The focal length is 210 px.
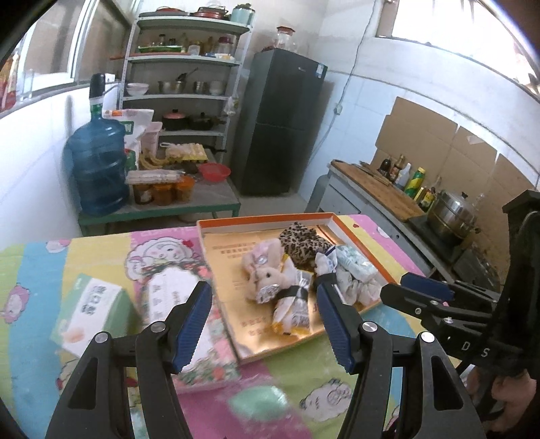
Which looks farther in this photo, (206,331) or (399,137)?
(399,137)

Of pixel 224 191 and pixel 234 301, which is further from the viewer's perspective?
pixel 224 191

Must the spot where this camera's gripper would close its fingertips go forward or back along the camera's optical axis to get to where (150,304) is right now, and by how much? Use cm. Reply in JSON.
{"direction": "forward", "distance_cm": 4.5}

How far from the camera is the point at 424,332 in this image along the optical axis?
63 millimetres

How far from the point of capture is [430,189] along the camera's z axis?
3.440 feet

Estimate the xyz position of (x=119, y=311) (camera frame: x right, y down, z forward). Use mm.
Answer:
(-146, 80, 157)

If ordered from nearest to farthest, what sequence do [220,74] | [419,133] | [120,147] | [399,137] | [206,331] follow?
[206,331], [120,147], [419,133], [399,137], [220,74]

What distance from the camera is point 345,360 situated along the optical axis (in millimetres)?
67

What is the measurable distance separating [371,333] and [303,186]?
237.4cm

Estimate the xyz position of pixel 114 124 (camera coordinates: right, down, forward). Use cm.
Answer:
(-61.0, -43.0, 58.8)

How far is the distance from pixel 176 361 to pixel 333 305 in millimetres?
75

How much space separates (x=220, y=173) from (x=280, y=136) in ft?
3.189

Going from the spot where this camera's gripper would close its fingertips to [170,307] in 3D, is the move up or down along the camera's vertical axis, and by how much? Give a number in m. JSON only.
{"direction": "down", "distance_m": 0.039}

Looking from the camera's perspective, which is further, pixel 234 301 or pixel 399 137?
pixel 399 137

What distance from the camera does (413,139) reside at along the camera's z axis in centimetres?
109.3

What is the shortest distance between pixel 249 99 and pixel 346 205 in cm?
139.2

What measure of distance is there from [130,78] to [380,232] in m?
2.227

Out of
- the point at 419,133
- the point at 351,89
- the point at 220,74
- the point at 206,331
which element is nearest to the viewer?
the point at 206,331

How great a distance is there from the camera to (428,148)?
100.6 centimetres

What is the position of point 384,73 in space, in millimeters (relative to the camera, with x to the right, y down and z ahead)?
(974, -1300, 1139)

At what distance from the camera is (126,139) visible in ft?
2.885

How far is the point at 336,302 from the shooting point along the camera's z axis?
94 mm

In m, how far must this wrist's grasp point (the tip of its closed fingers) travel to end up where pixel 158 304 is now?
0.122

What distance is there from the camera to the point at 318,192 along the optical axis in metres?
1.599

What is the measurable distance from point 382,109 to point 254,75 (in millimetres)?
1199

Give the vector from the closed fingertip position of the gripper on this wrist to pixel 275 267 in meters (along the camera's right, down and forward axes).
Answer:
(0.012, 0.013, 0.145)

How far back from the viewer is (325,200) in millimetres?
1313
